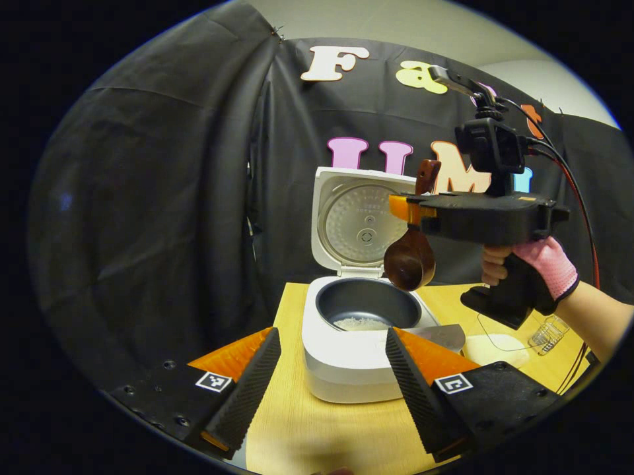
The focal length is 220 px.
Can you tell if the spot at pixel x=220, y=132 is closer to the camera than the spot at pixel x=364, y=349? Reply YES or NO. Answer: NO.
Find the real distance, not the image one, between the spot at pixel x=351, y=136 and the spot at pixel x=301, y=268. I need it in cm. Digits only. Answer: 58.3
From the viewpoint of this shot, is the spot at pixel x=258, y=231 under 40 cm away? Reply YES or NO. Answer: NO.
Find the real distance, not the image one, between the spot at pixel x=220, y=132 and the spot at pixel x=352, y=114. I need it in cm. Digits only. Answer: 46.8
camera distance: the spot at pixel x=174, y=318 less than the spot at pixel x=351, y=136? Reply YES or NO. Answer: YES.
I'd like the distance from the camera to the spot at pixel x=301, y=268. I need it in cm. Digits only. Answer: 76.9
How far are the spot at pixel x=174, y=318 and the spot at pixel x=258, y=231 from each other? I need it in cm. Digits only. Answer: 45.4
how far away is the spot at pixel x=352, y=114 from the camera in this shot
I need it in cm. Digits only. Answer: 65.2
